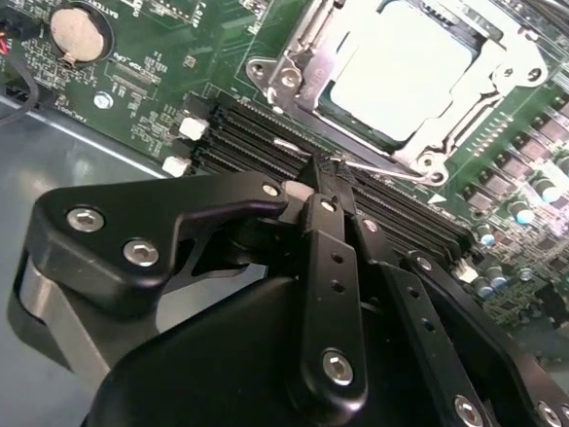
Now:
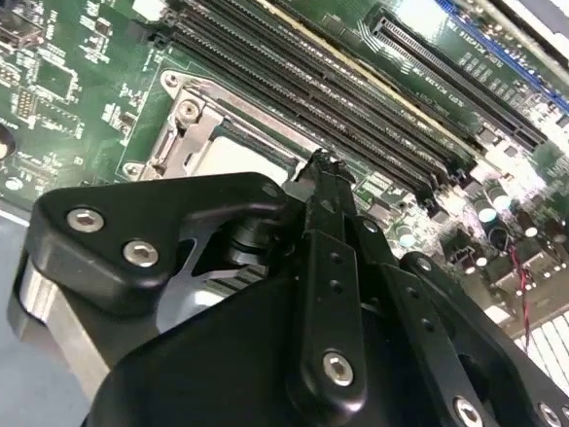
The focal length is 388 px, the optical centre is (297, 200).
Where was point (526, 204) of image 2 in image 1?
out of view
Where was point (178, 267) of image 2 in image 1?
on the gripper
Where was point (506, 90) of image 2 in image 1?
out of view
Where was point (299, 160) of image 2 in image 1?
[487, 39]
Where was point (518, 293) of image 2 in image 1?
out of view
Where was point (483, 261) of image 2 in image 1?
out of view
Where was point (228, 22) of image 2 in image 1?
out of view
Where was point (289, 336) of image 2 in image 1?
on the gripper
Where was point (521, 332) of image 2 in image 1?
out of view
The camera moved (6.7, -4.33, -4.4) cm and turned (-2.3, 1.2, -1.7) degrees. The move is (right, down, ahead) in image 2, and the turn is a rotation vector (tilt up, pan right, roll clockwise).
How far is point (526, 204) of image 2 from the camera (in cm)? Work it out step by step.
Match in image 1: out of view, so can't triangulate
Depth by eye ~ 19.4 cm
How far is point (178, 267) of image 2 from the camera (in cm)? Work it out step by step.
Match in image 1: it moves with the camera, so can't triangulate
Depth by eye ~ 9.1 cm
